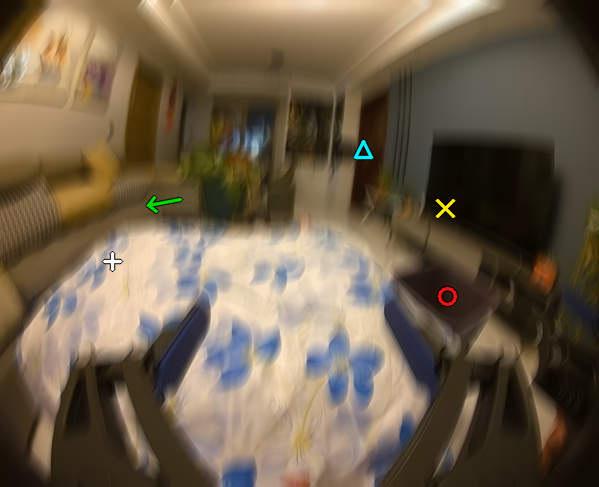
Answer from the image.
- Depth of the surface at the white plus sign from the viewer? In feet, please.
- 1.2 feet.
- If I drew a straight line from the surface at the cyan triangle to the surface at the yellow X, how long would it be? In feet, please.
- 9.0 feet.
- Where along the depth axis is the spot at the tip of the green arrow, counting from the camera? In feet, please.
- 5.1 feet.
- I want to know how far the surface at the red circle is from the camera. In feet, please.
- 1.8 feet.
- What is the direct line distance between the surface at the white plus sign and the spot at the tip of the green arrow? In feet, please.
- 4.9 feet.
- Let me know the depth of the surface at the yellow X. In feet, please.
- 6.1 feet.
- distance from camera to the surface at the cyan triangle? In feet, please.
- 13.7 feet.
